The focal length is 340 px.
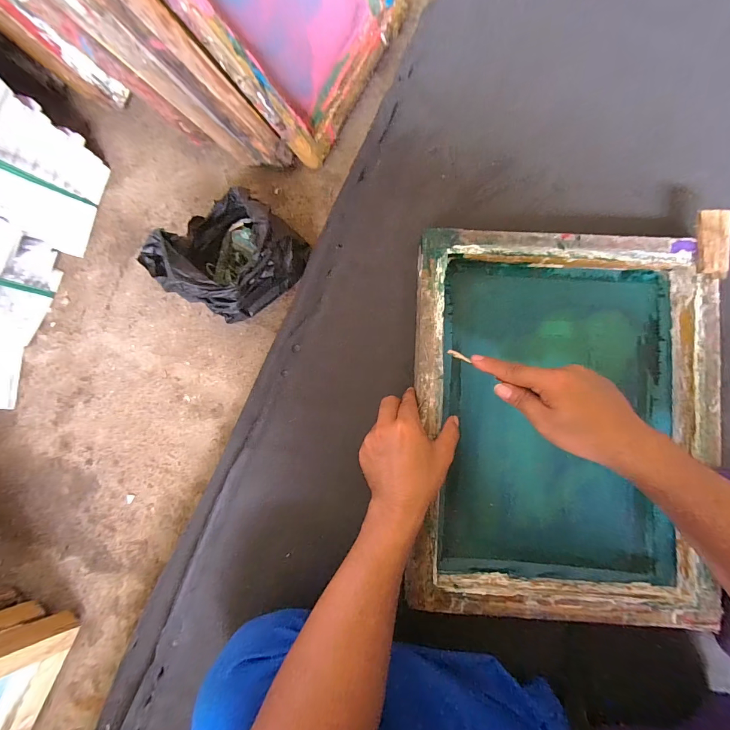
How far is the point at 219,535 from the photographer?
1.445 ft

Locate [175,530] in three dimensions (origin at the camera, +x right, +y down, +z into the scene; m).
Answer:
(-0.286, 0.250, 0.511)

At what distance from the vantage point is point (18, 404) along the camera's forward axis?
521 mm

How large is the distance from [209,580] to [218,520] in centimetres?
7.6

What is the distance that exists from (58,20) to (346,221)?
0.368 metres

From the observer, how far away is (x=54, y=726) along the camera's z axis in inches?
18.98

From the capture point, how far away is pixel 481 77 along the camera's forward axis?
465 mm

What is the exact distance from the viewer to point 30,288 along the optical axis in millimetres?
495

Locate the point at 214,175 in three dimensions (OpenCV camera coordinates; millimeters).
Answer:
(-240, -303, 539)

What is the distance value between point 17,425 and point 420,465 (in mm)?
615

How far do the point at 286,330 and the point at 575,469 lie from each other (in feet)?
1.378

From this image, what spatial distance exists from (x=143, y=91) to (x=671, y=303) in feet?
2.440

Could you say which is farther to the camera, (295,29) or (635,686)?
(295,29)

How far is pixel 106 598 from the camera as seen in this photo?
498mm

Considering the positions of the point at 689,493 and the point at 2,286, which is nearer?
the point at 689,493

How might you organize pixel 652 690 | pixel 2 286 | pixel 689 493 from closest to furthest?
1. pixel 689 493
2. pixel 652 690
3. pixel 2 286

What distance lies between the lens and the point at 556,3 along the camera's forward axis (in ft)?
1.552

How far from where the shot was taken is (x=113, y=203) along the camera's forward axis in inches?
21.07

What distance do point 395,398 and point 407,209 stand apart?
253 mm

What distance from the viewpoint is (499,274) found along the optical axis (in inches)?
18.03

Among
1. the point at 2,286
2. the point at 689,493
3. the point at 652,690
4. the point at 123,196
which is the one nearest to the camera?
the point at 689,493

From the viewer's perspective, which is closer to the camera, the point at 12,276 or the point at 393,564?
the point at 393,564

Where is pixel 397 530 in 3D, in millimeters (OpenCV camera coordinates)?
(32, 167, 342)
